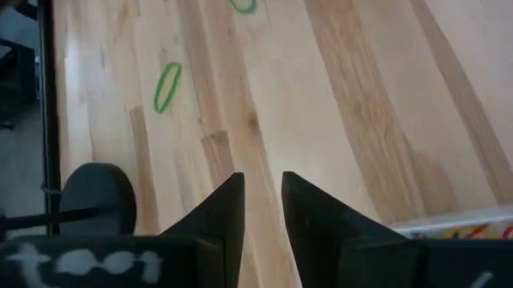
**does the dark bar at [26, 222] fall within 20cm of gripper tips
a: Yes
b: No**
b

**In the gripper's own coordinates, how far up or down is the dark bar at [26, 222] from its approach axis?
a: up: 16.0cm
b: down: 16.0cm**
b

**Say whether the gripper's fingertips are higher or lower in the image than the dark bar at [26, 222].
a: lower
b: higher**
b

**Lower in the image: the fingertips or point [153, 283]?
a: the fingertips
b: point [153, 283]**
b

